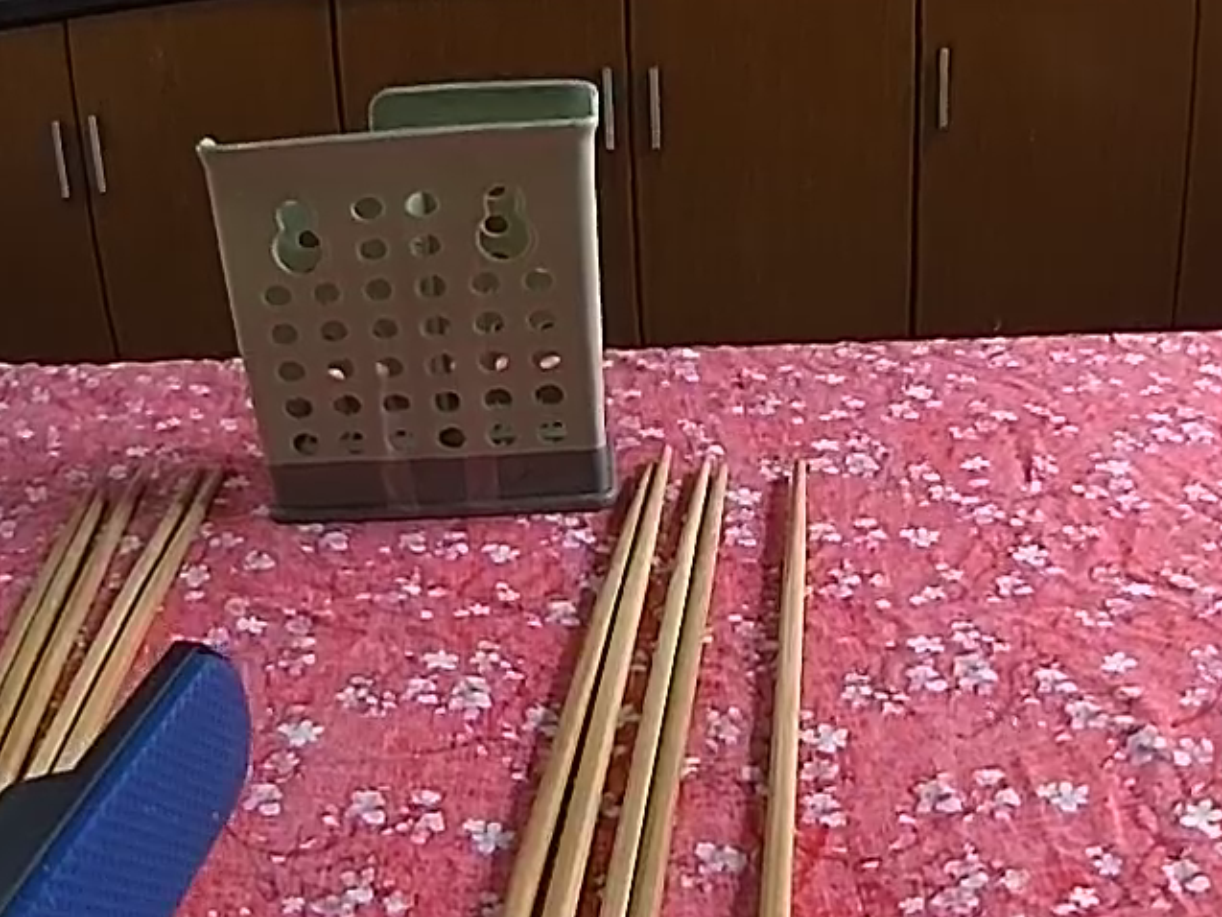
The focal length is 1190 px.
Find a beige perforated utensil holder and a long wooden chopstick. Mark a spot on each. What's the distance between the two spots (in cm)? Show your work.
Beige perforated utensil holder: pixel (409, 277), depth ≈ 38.4 cm
Long wooden chopstick: pixel (643, 511), depth ≈ 41.5 cm
Difference across the image ≈ 11.2 cm
Depth difference = 41.5 - 38.4 = 3.1 cm
Straight-line distance = √(difference across the image² + depth difference²) = √(11.2² + 3.1²) = 11.6 cm
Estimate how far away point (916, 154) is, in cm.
159.2
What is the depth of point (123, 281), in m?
1.506
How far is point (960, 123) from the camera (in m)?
1.584
